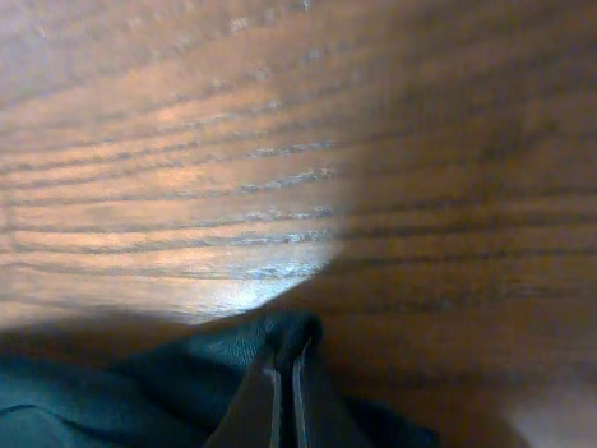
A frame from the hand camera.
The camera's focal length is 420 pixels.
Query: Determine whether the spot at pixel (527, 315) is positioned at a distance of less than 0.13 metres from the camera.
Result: Yes.
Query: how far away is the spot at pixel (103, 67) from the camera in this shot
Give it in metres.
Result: 0.106 metres.
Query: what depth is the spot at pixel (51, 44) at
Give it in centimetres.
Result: 11.0 centimetres.
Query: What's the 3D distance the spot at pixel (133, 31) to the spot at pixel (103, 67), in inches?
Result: 0.5 inches.
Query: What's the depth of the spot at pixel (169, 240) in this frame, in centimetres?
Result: 10.9 centimetres.
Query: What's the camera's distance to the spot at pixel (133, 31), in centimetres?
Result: 10.1 centimetres.
